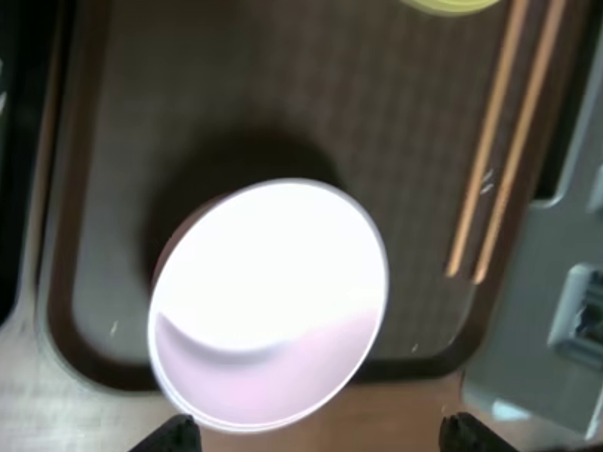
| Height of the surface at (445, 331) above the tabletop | 0.0 in |
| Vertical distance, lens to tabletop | 9.0 in |
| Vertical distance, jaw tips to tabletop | 6.3 in |
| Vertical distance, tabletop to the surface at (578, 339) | 2.7 in |
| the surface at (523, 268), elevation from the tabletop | 0.8 in |
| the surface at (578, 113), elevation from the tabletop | 0.9 in |
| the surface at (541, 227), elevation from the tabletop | 0.9 in |
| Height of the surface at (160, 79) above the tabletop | 0.0 in |
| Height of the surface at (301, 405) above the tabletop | 1.8 in |
